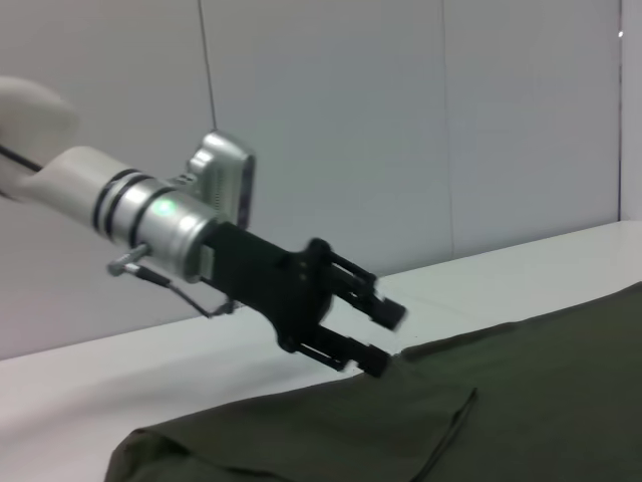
I need to know: is the pale wall seen at (400, 121) nearer the camera than point (609, 58) is?
Answer: Yes
what's the gap in depth from point (362, 287) to point (4, 28)
Roughly is fine.
Answer: About 0.23 m
Tell me which of point (579, 147) and point (593, 385) sits nearer to the lens.
Answer: Point (593, 385)
Find the depth of point (228, 254). Roughly is fine.
Answer: About 0.44 m
What's the depth to point (379, 244)? Roughly is fine.
Answer: About 0.95 m
